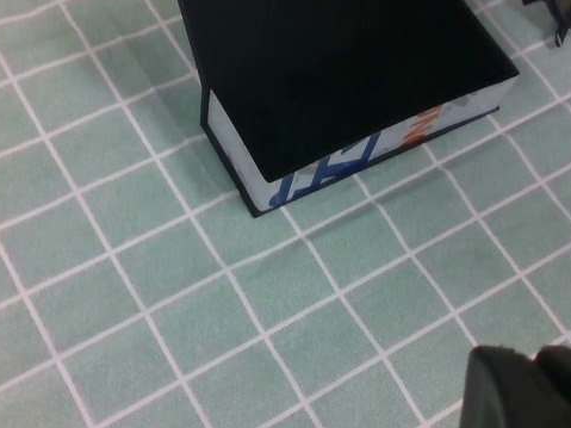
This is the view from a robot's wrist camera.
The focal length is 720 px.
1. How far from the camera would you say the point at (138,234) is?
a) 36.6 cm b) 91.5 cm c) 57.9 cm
a
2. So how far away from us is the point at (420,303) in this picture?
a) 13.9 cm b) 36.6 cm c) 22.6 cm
b
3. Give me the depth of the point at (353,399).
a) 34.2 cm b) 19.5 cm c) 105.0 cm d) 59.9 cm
a
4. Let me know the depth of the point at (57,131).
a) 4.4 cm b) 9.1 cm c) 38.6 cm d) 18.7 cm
c
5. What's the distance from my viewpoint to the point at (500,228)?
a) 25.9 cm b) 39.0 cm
b
